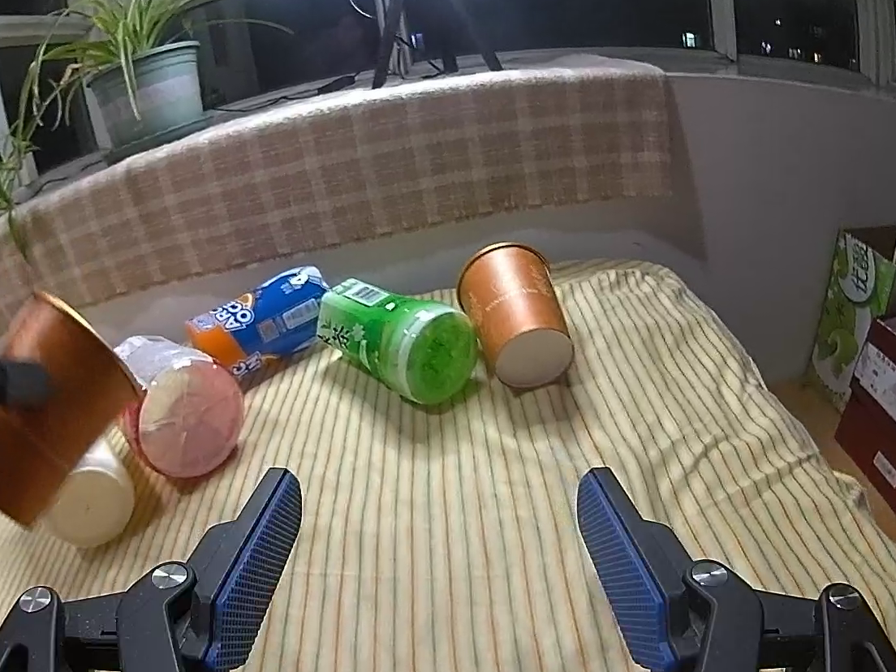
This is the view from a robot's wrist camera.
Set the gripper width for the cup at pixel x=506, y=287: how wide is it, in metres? 0.054 metres
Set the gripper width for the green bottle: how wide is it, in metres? 0.057 metres
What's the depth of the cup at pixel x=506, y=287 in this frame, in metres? 0.317 metres
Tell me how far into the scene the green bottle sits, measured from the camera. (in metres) 0.301 metres
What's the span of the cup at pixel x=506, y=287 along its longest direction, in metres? 0.102 metres
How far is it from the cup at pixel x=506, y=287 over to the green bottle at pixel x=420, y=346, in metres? 0.068 metres
